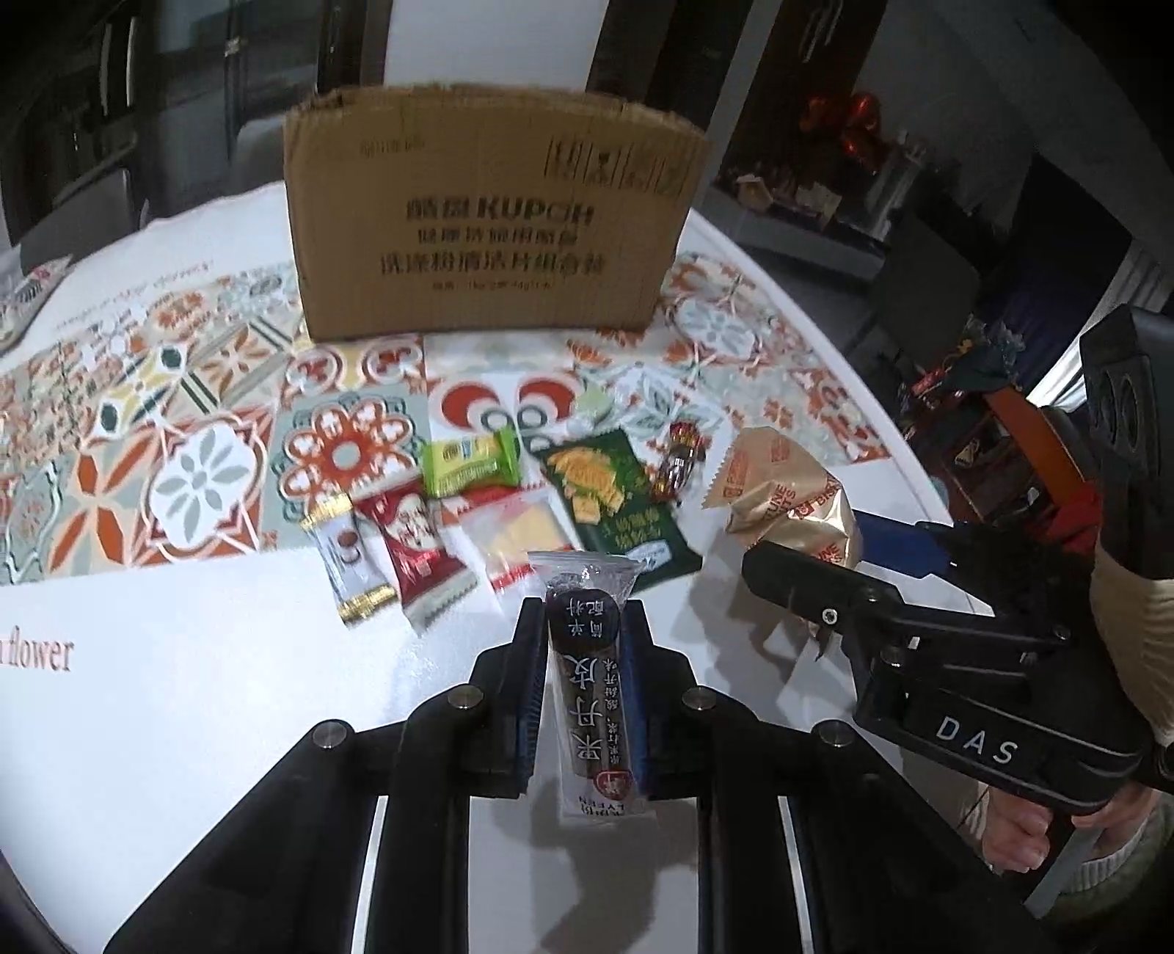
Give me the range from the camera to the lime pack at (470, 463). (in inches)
8.1 in
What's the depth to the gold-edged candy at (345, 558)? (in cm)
17.0 cm
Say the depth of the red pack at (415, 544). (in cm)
17.1 cm
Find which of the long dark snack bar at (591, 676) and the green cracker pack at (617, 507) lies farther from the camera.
the green cracker pack
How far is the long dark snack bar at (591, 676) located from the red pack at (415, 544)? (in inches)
3.8 in
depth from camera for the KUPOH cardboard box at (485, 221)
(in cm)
20.8 cm
